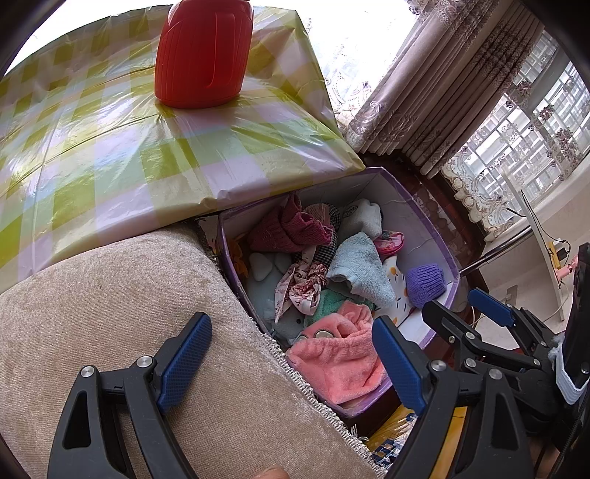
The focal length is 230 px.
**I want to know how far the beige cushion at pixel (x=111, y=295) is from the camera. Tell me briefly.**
Looks like 92mm.

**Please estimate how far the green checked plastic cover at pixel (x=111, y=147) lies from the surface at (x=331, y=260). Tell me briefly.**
Straight line: 315mm.

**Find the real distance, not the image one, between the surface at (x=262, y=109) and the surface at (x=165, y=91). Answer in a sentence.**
It's about 144mm.

